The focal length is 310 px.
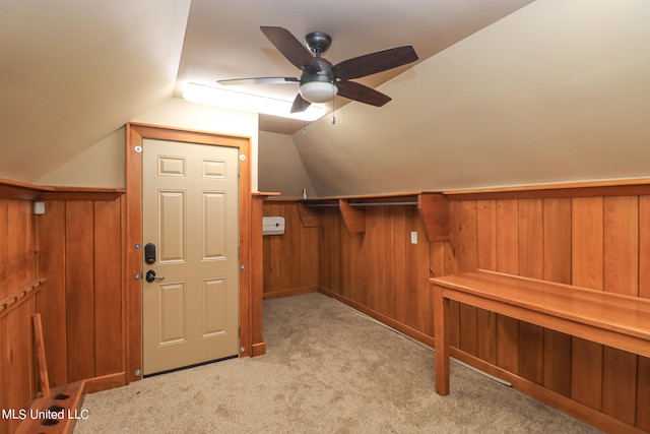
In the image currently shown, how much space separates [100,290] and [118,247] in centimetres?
35

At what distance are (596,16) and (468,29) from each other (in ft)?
1.81

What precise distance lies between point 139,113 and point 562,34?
273cm

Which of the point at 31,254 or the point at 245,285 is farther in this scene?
the point at 245,285

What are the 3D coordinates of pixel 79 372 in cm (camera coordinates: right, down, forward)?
(-185, 117, 235)

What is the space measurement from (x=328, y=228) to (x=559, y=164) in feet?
10.8

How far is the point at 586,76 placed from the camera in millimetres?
1540

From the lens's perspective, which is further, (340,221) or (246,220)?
(340,221)

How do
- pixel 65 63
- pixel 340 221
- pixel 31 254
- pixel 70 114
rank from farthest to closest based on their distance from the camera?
pixel 340 221
pixel 31 254
pixel 70 114
pixel 65 63

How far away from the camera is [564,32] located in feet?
4.82

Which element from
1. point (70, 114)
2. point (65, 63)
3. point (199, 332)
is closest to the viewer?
point (65, 63)

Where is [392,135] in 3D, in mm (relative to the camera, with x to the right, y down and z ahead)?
(605, -728, 2781)

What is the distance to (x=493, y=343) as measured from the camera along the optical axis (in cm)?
251

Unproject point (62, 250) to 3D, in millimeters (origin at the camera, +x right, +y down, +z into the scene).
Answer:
(-1929, 246, 2279)

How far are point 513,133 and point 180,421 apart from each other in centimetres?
285

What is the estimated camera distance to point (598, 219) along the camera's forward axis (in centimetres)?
195

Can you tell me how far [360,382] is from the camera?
2432mm

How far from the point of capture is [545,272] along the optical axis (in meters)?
2.22

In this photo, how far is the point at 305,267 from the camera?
503 centimetres

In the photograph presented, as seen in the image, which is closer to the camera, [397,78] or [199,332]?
[397,78]

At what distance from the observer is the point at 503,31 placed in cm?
164

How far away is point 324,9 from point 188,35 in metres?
0.82

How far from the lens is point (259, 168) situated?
421 cm
